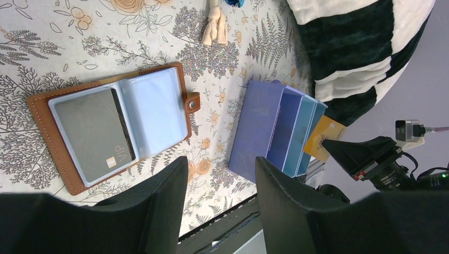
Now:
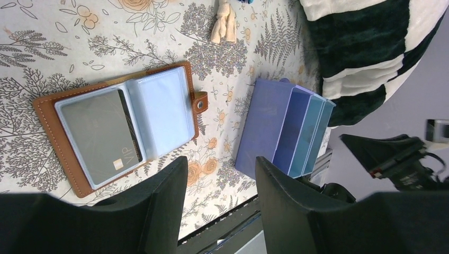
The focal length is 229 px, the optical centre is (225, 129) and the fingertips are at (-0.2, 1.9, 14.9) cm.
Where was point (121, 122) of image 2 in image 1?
[114, 120]
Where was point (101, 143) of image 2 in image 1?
[94, 140]
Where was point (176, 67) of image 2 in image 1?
[168, 68]
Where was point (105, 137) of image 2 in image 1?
[98, 135]
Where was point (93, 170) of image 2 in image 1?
[86, 168]
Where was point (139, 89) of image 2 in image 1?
[132, 88]
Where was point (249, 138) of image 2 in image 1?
[242, 139]
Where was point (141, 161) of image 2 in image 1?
[134, 159]
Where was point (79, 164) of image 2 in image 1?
[72, 162]
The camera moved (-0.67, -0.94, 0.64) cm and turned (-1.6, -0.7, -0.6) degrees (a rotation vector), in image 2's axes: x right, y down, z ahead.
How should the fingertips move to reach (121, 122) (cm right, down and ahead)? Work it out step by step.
Match in image 1: (114, 120)
Lens distortion: small
Without the rotation = (114, 120) rotated by (1.6, 0.7, 0.6) degrees = (117, 113)
Parallax in y = 113 - 122 = -9 px, too small to triangulate
Estimated depth ≈ 22.6 cm
Right of the camera = (x - centre x) * depth / focal length = (121 - 225) * 22.6 / 229 = -10.3 cm
Down from the camera = (y - centre y) * depth / focal length = (122 - 129) * 22.6 / 229 = -0.7 cm
From the fingertips = (right, down, depth) - fingertips = (-10.3, -0.7, 22.6) - (-0.2, 1.9, 14.9) = (-10.1, -2.6, 7.7) cm
Between the fingers? no
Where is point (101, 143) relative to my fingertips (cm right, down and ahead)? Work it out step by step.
Match in image 1: (94, 140)
Lens distortion: small, but the point shifts too little to triangulate reliably
Estimated depth ≈ 21.8 cm
Right of the camera ≈ -12.0 cm
Down from the camera ≈ 1.3 cm
From the fingertips = (right, down, depth) - fingertips = (-12.0, 1.3, 21.8) - (-0.2, 1.9, 14.9) = (-11.8, -0.6, 6.9) cm
Between the fingers? no
